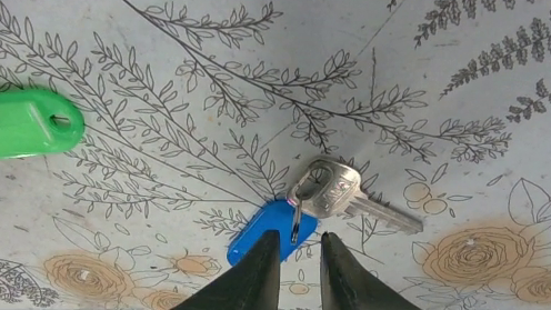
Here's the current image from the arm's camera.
Input: how far r the fingers from the green key tag at <27, 122>
Give it in centimetres. A rough figure will do.
Output: 9 cm
Input: How far forward, along the gripper's axis, is the blue tag at <277, 215> from the tips of the jaws? Give it in centimetres. A rough figure will do.
Output: 1 cm
